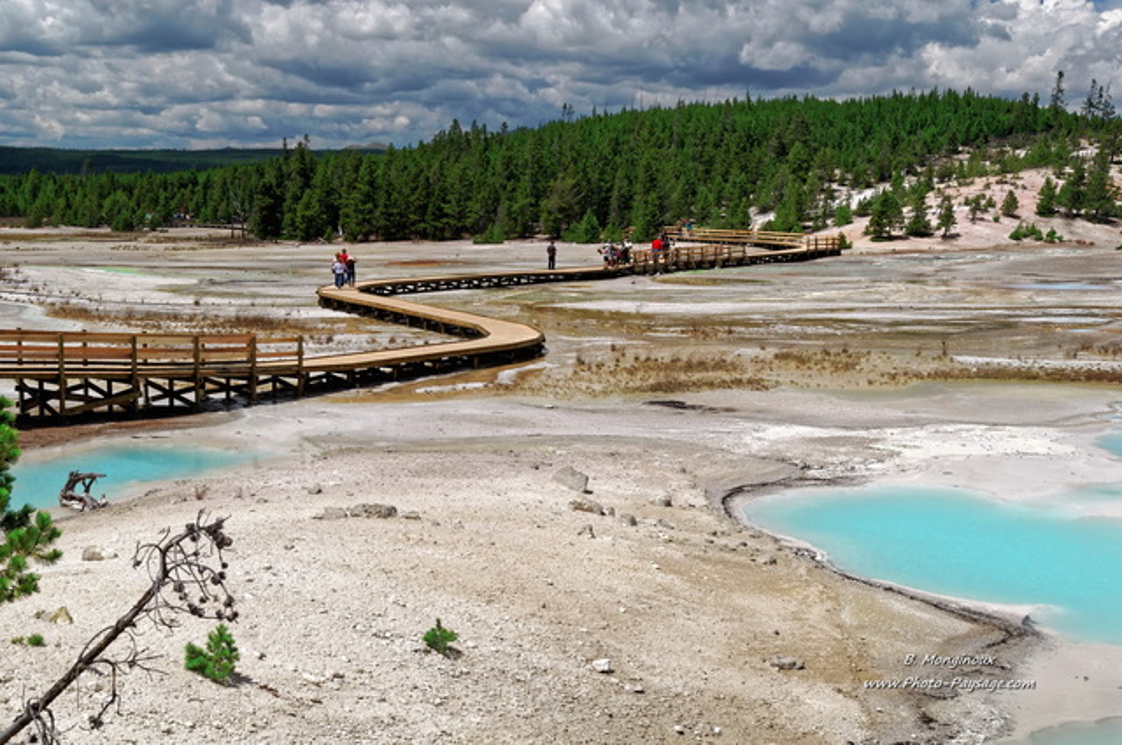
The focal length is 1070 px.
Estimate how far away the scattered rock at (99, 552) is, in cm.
1219.5
